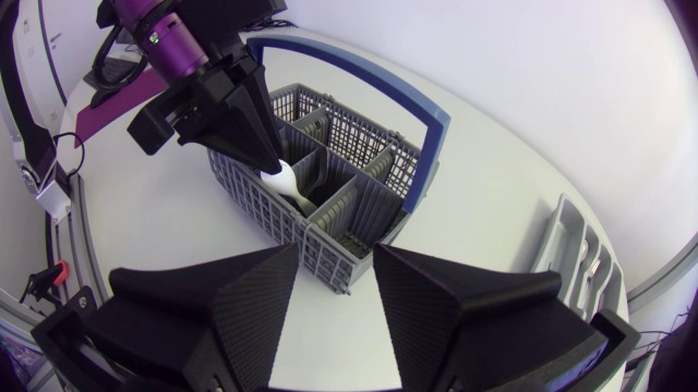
**The white utensil @ (286, 181) and the spot at (257, 127): which is further from the camera?**
the white utensil @ (286, 181)

**Report the depth value at the spot at (437, 247). Report lengths in inches. Roughly is fine.**
approx. 13in

**Quick one: depth of the spot at (430, 212) (inches)? Roughly is fine.**
approx. 14in

**Please tell me the depth of the spot at (239, 50) as seen from the camera. Report lengths in inches. Roughly is fine.**
approx. 6in

**In this photo, does the spot at (460, 222) lie less than 30in from the point the shot was taken from? True or false?**
true

**In terms of depth, which comes first from the camera: the spot at (236, 10) or the spot at (400, 34)?**
the spot at (236, 10)

